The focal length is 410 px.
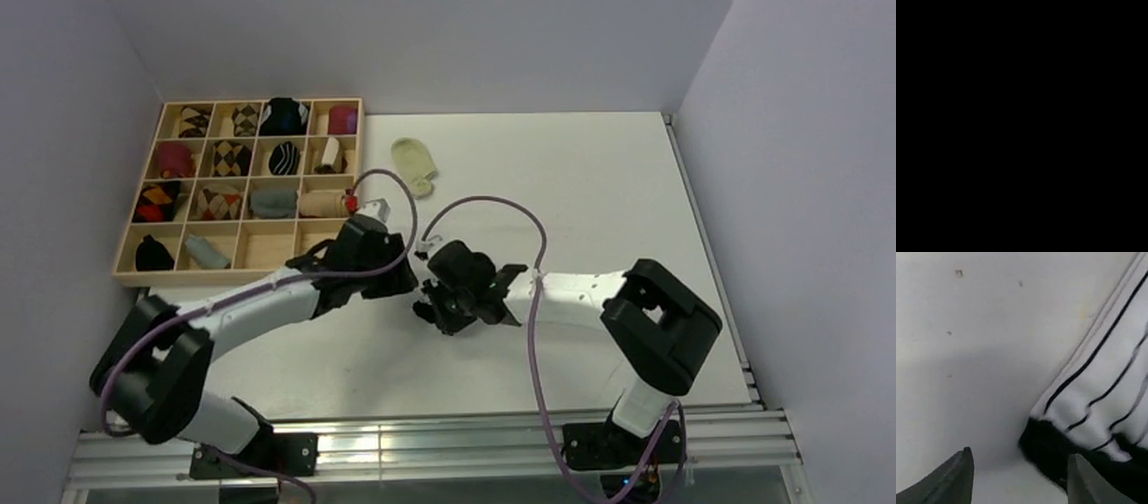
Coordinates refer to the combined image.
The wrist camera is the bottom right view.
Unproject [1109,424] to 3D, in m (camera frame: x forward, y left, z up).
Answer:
(0.199, -0.043, -0.023)

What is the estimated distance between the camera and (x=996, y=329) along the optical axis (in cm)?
16.8

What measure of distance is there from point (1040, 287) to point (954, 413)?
6.3 centimetres

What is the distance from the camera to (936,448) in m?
0.170

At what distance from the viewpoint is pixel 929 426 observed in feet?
0.548

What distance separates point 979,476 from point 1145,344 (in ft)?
0.329

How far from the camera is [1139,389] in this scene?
20.1 cm

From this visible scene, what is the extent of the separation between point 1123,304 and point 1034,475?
0.089 meters

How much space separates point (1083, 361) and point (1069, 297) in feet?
0.096

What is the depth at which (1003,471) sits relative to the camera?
183mm

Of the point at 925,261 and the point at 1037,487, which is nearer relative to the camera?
the point at 925,261

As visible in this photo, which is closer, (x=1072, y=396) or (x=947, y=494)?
(x=947, y=494)

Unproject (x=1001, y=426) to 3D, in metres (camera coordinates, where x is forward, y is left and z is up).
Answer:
(0.178, 0.009, -0.022)

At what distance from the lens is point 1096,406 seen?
0.194 metres

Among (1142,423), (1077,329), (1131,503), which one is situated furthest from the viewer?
(1142,423)

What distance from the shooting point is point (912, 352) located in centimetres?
15.8

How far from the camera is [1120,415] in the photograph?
20.0 cm
